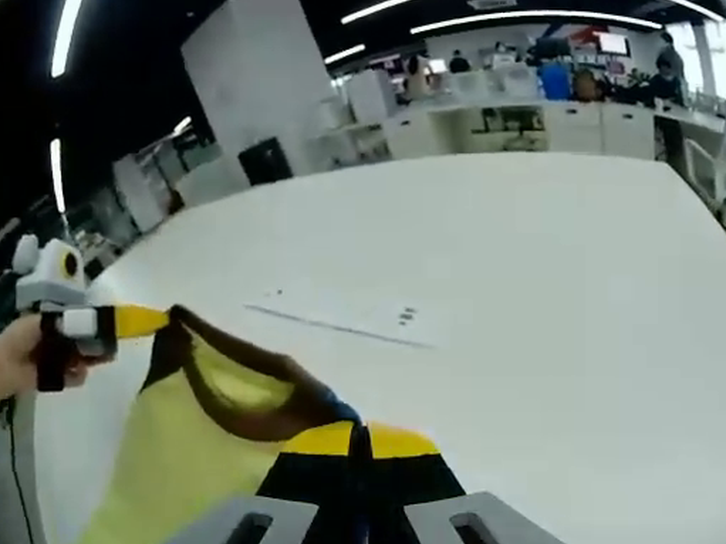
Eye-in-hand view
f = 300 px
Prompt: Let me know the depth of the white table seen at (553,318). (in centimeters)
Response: By my estimate, the white table seen at (553,318) is 23.6 cm from the camera.

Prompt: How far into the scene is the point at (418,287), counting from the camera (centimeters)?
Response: Relative to the camera, the point at (418,287) sits at a depth of 33.6 cm.

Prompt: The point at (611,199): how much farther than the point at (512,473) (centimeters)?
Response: From the viewpoint, the point at (611,199) is farther than the point at (512,473) by approximately 21.4 cm.

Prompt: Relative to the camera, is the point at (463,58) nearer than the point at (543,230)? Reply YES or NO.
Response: NO.

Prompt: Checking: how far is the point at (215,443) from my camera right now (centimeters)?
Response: The z-distance from the camera to the point at (215,443) is 22.2 cm.

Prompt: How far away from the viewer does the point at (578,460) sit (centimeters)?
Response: The estimated depth of the point at (578,460) from the camera is 13.1 cm.

